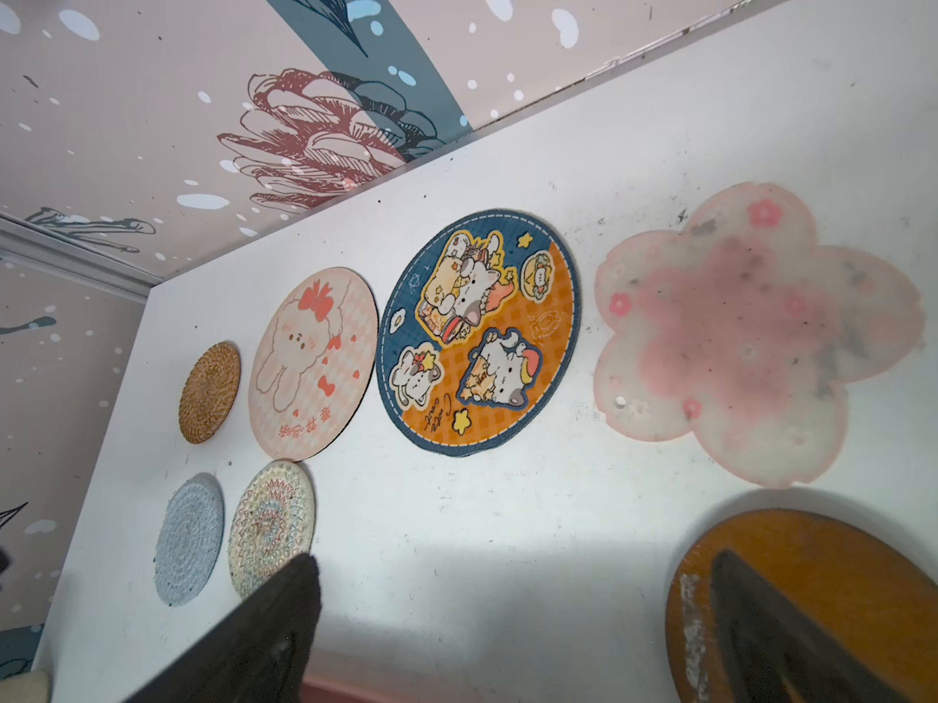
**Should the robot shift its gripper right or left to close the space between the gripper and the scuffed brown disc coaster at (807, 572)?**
Right.

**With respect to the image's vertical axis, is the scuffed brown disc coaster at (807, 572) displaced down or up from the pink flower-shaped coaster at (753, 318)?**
Down.

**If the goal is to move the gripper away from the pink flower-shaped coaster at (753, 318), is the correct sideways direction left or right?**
Left.

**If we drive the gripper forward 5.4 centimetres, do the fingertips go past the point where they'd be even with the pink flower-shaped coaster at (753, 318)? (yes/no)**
No.

